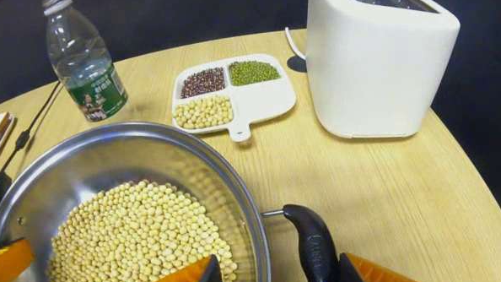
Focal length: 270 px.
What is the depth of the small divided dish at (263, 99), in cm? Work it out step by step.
True size: about 15.4 cm
Opposite edges: (169, 112), (293, 88)
Apparent size = sqrt((293 - 169)^2 + (112 - 88)^2) = 126 px
Depth = focal length * true size / apparent size = 270 * 15.4 / 126 = 33.0 cm
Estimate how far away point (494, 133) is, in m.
0.518
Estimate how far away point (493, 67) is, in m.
0.460
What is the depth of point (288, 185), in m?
0.245
